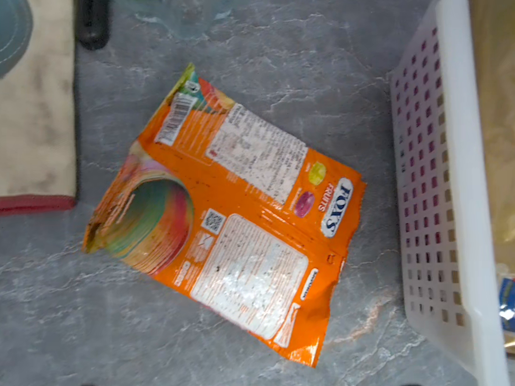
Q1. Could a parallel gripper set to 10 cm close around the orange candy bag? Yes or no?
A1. No.

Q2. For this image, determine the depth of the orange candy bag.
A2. Roughly 20 cm.

